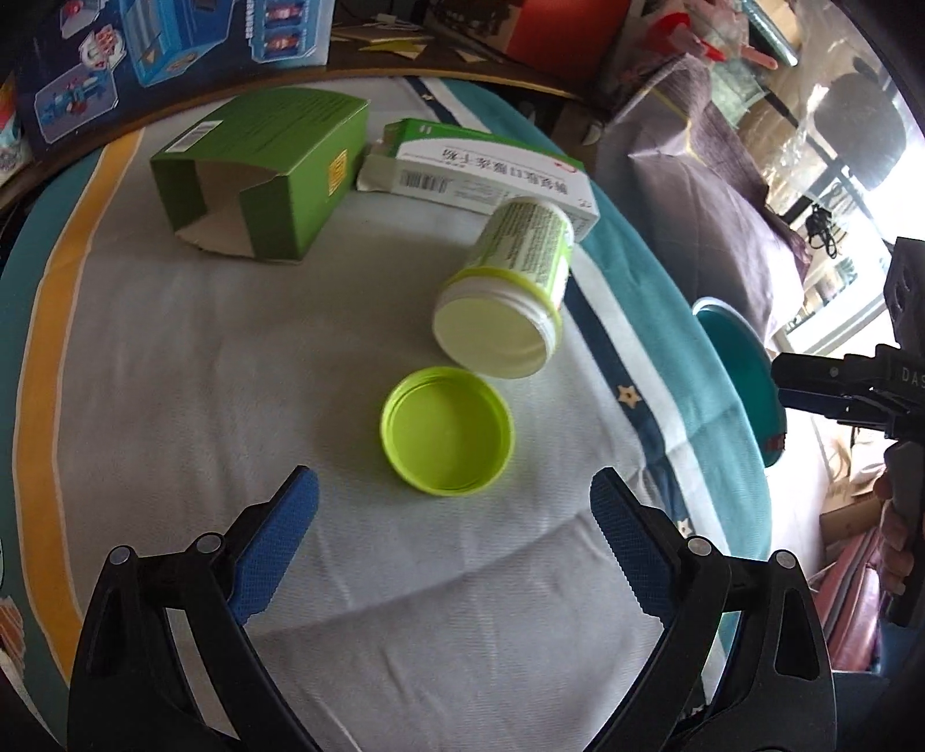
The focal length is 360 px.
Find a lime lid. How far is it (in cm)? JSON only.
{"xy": [447, 430], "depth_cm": 15.6}
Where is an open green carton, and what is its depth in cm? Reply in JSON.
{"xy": [263, 177], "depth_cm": 12.1}
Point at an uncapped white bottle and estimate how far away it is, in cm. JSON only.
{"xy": [509, 287], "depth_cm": 12.8}
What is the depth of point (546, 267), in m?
0.144
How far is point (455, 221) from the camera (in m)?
0.215
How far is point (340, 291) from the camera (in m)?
0.173
